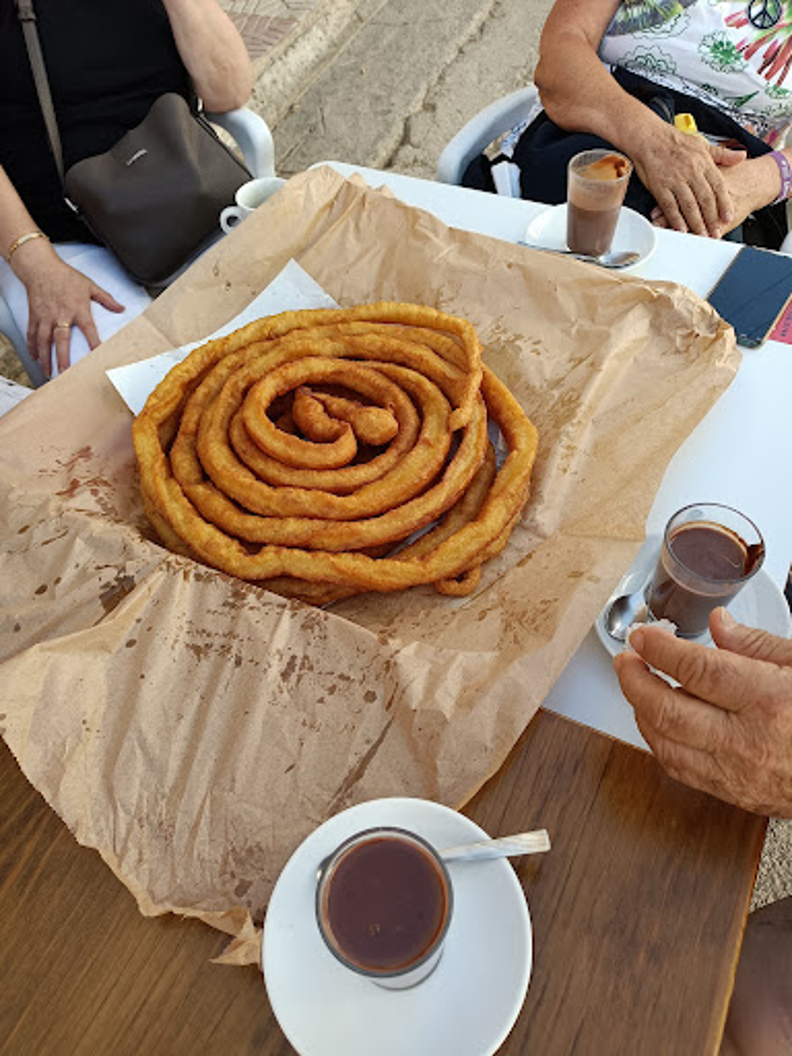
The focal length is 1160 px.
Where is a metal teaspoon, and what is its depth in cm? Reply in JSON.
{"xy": [601, 260], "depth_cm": 108.8}
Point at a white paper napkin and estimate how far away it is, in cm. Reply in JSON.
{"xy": [265, 304], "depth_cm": 105.0}
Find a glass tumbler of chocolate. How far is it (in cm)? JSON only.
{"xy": [384, 906], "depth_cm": 67.0}
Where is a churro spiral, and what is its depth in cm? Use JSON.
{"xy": [337, 452], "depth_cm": 90.1}
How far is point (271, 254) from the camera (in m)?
1.087
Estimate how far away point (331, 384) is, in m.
0.986
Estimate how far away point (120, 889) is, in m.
0.725
